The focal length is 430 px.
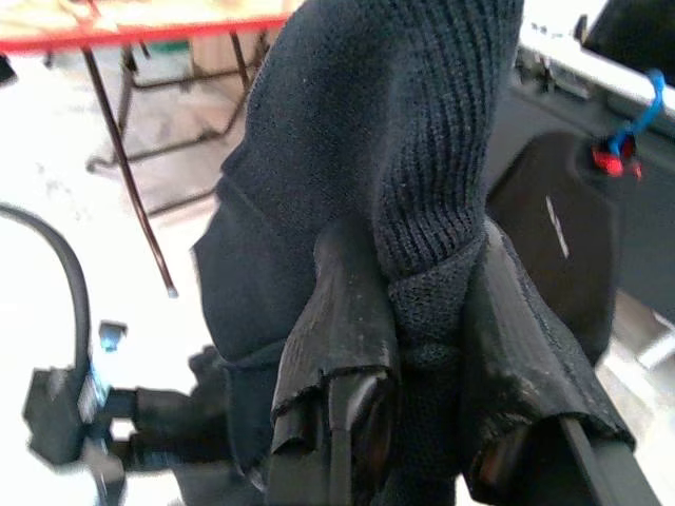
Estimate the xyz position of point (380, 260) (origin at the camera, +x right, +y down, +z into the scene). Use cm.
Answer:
(0.7, 0.2, 6.9)

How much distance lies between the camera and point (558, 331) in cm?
6.0

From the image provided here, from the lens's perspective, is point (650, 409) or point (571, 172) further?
point (650, 409)

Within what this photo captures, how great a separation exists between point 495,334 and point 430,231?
17mm

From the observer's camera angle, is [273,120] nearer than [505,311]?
No

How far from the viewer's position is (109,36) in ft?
1.92

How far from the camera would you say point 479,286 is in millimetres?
65

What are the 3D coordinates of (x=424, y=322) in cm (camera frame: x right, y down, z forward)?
(1.3, 1.1, 6.4)

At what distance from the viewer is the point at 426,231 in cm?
6.4

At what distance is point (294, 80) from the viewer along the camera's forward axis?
0.312 feet

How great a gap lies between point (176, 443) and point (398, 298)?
9.33 inches

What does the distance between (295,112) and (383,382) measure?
68 mm

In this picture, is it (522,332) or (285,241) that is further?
(285,241)

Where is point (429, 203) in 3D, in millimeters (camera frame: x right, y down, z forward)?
(14, -6, 63)

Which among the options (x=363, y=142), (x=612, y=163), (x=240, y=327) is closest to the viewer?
(x=363, y=142)

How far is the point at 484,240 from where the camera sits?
0.229ft

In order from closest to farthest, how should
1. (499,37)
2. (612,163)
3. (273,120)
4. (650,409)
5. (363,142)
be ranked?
(499,37) → (363,142) → (273,120) → (612,163) → (650,409)

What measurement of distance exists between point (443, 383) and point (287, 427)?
0.079 ft

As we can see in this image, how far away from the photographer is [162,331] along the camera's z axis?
96.9 centimetres

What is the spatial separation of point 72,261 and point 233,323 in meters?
0.08

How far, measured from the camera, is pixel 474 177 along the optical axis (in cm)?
6.3

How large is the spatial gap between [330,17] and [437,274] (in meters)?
0.05

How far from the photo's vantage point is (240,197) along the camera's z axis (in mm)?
129
